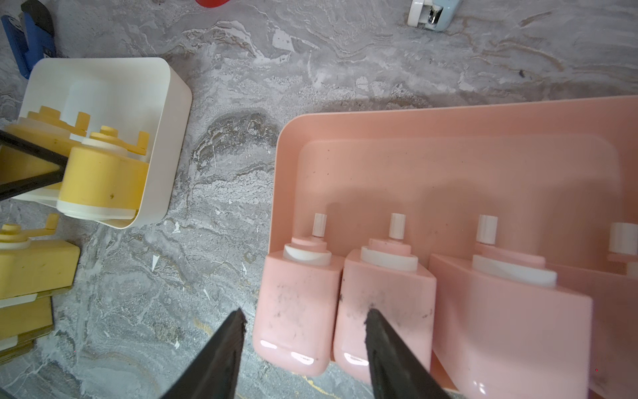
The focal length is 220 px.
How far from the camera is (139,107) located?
31.0 cm

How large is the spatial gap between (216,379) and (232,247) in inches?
7.48

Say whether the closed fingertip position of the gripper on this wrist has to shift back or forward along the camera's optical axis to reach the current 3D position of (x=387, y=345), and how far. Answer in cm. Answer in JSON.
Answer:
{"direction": "back", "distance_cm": 2.3}

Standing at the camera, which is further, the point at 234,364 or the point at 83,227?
the point at 83,227

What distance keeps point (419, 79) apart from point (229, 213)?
235mm

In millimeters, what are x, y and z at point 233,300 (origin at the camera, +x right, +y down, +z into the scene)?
(-79, 104, 242)

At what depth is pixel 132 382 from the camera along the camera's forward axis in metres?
0.27

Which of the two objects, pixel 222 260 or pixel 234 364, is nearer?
pixel 234 364

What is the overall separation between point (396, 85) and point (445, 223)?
13.1cm

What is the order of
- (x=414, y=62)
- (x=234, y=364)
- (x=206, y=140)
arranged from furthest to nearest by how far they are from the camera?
(x=206, y=140) → (x=414, y=62) → (x=234, y=364)

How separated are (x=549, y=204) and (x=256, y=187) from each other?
259 millimetres

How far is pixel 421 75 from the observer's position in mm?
214

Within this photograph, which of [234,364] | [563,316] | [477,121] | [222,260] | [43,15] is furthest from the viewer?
[43,15]

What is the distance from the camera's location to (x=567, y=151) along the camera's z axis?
0.575 ft

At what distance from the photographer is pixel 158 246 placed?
0.28 m

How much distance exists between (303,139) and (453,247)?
0.16 meters

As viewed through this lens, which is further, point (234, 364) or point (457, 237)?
point (457, 237)

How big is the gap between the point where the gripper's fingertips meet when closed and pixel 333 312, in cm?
5.1

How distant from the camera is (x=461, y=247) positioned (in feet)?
0.61

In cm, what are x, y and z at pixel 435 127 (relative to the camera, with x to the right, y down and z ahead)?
(10.9, -5.5, 18.8)

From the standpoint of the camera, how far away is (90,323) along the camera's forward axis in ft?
0.97

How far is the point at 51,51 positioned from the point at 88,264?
35.0 cm

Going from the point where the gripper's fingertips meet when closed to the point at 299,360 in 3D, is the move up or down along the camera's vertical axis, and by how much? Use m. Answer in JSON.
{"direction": "down", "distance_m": 0.043}

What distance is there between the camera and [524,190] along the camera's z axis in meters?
0.18

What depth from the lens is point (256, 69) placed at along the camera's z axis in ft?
0.87

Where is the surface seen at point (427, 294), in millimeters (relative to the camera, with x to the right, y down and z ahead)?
(67, 50, 123)

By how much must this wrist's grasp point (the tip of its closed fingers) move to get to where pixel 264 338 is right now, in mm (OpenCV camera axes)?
(-28, 35, 50)
